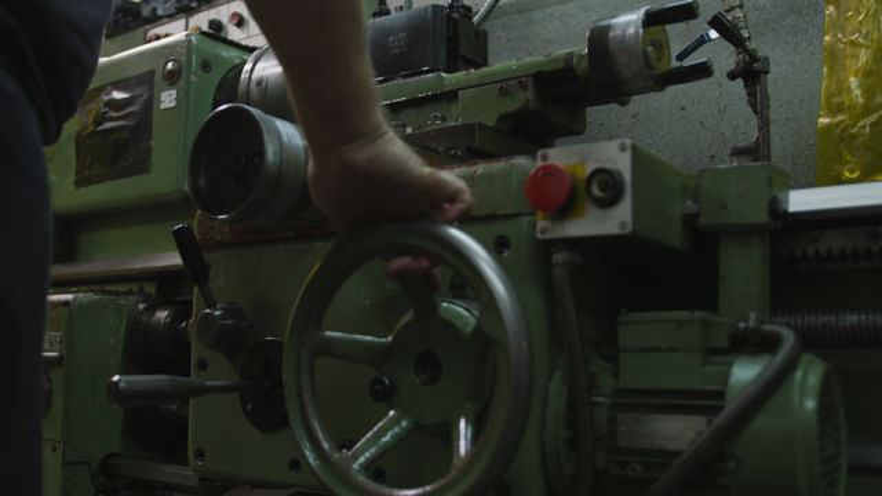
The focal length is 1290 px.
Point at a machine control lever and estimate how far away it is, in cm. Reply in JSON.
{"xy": [170, 389], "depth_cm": 104.5}
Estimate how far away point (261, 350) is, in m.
1.106
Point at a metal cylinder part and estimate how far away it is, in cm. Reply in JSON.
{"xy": [248, 167], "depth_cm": 106.4}
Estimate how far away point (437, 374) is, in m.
0.979
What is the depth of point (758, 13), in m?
1.546
